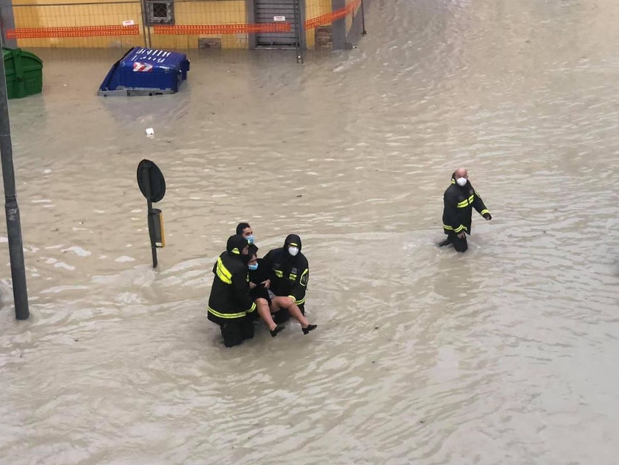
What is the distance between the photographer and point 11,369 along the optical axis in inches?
377

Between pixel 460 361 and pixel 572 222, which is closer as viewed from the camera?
pixel 460 361

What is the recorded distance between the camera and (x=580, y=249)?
11.8 m

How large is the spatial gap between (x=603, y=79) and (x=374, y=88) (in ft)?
15.1

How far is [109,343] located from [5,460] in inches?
82.3

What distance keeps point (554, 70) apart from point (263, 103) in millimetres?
6255

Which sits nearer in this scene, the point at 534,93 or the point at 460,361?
the point at 460,361

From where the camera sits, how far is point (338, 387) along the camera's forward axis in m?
9.18

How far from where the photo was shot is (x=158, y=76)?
17991 mm

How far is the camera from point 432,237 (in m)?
12.3

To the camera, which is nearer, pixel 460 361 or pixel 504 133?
pixel 460 361

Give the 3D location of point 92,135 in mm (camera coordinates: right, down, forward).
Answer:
(-3903, -1734, 15994)

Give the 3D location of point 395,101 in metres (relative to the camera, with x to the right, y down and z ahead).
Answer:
(1.68, -2.56, 17.52)

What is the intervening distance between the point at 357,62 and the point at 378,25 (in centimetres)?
334

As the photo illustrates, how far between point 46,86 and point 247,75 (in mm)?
4283

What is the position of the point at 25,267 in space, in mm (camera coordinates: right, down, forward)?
(-3739, 464, 11718)

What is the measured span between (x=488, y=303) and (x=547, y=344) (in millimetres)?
1036

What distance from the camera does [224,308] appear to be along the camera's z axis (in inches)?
380

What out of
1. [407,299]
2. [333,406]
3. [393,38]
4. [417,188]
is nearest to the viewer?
[333,406]

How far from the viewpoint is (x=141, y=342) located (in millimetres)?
10056

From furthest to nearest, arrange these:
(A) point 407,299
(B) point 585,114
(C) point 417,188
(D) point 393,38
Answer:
(D) point 393,38 → (B) point 585,114 → (C) point 417,188 → (A) point 407,299

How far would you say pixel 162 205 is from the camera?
1334 centimetres

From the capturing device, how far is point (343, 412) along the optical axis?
28.8 feet
